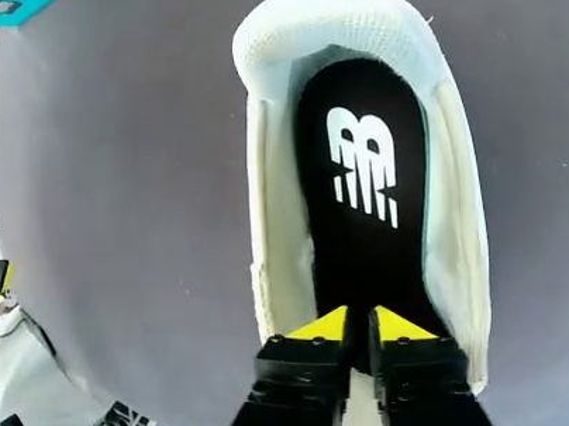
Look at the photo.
| distance camera to pixel (545, 207) | 5 inches. |
| camera-to-insole seen at (365, 191) distance | 5 inches. |
| Distance (the insole seen at (365, 191), pixel (457, 45)) | 4 inches. |
| pixel (199, 16)/pixel (235, 294) farther from lens | Pixel (235, 294). |
| pixel (457, 45)/pixel (551, 397) farther from lens | Pixel (551, 397). |
| lens-to-pixel (140, 173) distance | 9 inches. |
| direct distance pixel (199, 16)–pixel (140, 173) | 5 inches. |
